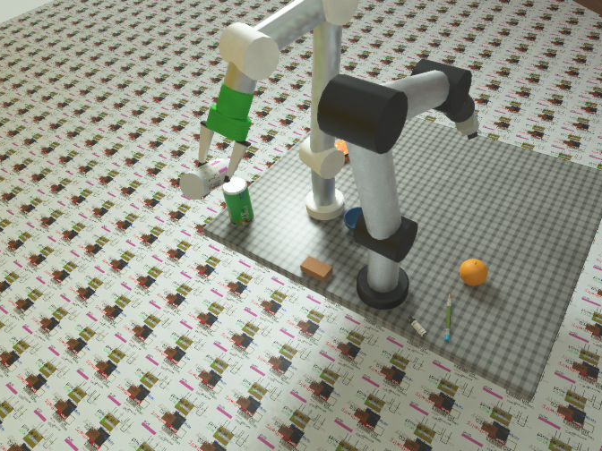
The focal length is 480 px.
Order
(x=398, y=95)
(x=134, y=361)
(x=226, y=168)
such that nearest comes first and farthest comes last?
(x=398, y=95)
(x=226, y=168)
(x=134, y=361)

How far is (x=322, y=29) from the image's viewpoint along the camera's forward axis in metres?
0.966

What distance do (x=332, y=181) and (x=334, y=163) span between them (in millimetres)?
69

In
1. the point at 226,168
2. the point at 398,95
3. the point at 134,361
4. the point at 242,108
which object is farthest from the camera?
the point at 134,361

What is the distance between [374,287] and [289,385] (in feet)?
2.758

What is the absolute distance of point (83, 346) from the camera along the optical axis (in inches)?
76.70

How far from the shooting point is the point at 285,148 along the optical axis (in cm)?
276.7

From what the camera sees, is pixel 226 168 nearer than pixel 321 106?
No

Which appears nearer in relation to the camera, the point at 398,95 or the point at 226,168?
the point at 398,95

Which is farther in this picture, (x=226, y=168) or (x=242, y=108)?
(x=226, y=168)

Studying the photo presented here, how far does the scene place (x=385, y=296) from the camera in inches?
41.82

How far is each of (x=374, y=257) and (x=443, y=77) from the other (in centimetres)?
38.0

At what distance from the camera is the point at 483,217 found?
1.250 metres

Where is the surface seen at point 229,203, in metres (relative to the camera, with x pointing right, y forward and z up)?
(-0.185, 1.248, 0.057)

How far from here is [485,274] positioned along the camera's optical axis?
1072mm

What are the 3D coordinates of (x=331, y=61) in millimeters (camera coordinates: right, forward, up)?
(64, 1009, 346)

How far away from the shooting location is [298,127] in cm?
290.0

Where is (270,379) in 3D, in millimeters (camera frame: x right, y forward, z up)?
(-114, 1776, -572)

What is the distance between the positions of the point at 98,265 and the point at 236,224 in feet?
4.080

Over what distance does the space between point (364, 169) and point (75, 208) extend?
2210 mm

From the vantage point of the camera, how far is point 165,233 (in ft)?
7.757

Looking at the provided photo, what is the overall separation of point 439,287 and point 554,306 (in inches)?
9.73

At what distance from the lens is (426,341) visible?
101.6cm
